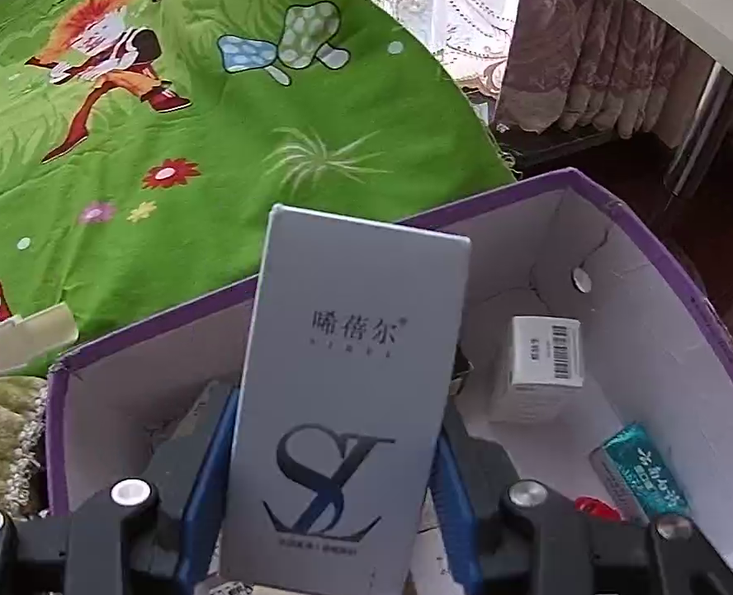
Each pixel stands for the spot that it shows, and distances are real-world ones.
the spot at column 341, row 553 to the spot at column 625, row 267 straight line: 9.2 in
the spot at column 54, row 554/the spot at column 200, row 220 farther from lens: the spot at column 200, row 220
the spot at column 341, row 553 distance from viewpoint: 3.9 in
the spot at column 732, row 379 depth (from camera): 7.9 in
